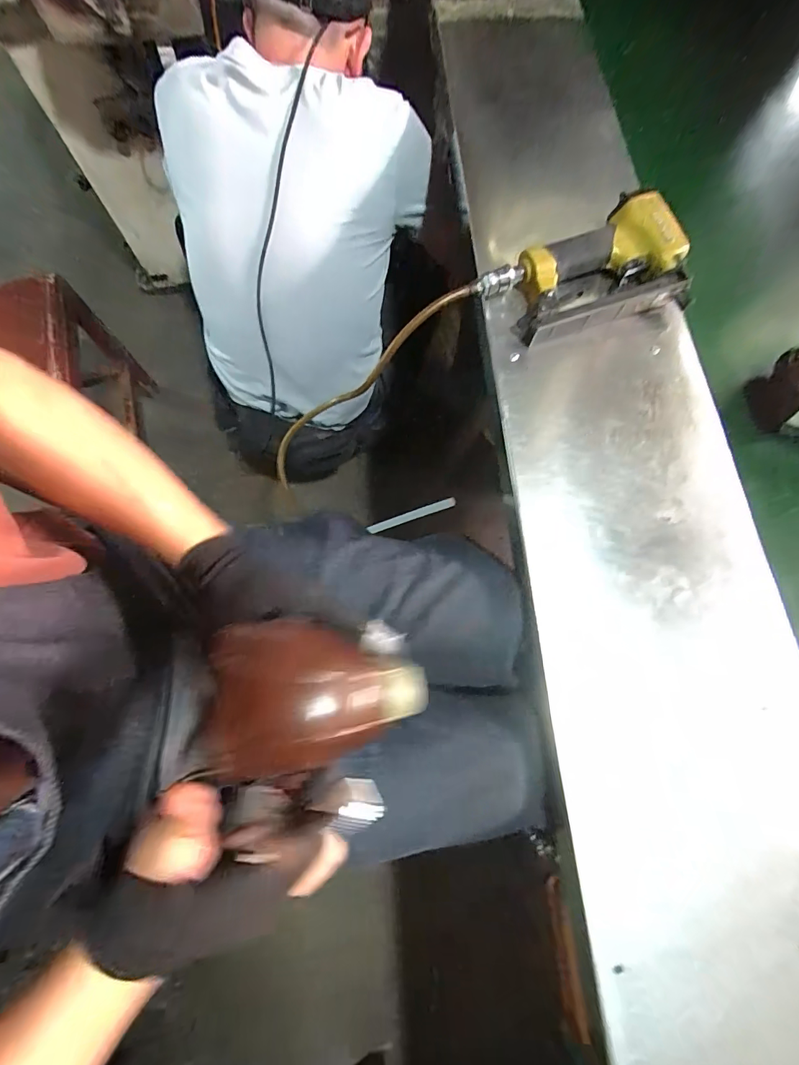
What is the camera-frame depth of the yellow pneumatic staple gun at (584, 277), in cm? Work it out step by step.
Edge pixels: (514, 330), (688, 235)
Actual size parallel to the image plane ~ 21.4 cm
Apparent size = sqrt((688 - 514)**2 + (330 - 235)**2) = 198 px
Focal length ~ 420 px
Distance from the camera = focal length * actual size / apparent size = 420 * 21.4 / 198 = 45.4 cm
